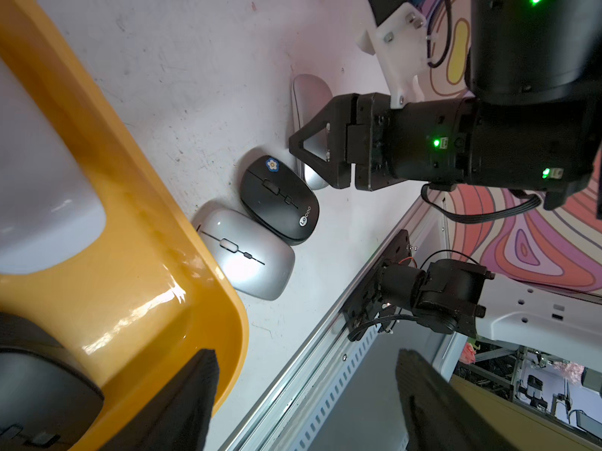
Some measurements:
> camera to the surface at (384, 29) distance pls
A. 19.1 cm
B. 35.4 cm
A.
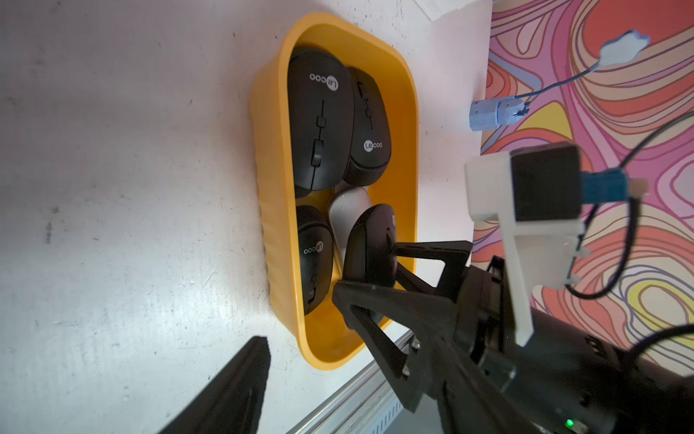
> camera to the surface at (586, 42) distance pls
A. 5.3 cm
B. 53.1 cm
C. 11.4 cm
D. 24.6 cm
B.
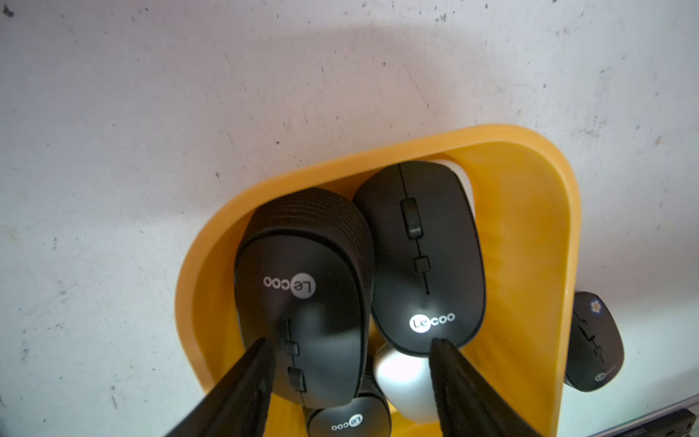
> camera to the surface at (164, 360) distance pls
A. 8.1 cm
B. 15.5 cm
B.
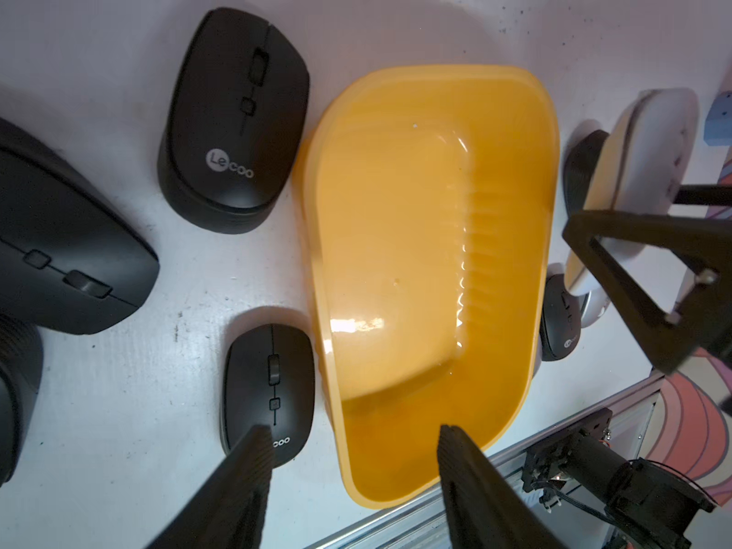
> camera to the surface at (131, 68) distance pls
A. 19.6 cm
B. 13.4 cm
B.
